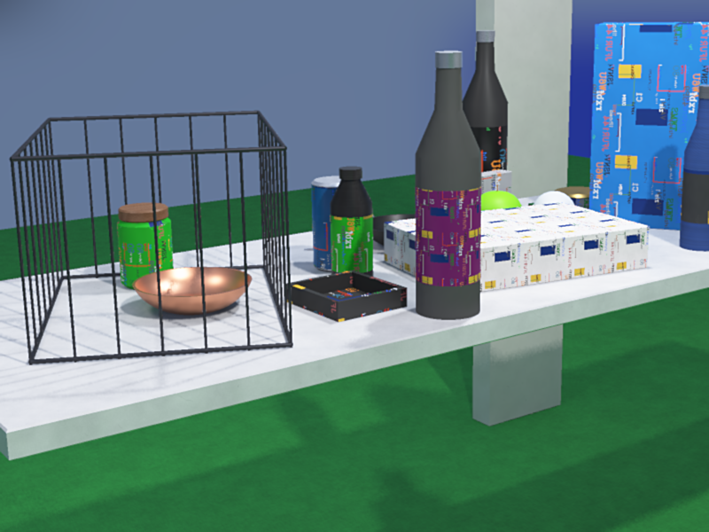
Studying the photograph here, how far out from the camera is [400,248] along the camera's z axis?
1509 mm

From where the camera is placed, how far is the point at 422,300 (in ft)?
4.250

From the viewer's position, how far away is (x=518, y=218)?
61.13 inches

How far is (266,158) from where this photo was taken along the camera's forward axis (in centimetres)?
139.6

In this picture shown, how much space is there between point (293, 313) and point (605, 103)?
2.246 feet

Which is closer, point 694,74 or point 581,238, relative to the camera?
point 581,238

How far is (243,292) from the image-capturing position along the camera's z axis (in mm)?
1324

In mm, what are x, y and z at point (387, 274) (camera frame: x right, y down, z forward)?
(44, 11, 1493)

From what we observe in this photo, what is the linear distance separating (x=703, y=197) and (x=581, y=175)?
5.473 metres

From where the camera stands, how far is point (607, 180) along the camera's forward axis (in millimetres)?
1751

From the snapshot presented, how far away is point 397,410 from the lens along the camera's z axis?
3.145 m

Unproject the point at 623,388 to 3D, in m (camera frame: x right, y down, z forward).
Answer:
(0.789, 0.360, 3.278)

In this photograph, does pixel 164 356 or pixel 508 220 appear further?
pixel 508 220

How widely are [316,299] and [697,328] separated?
280.8 centimetres

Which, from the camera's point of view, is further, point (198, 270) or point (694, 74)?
point (694, 74)

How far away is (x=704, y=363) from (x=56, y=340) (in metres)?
2.664

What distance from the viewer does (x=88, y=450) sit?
290.4 cm
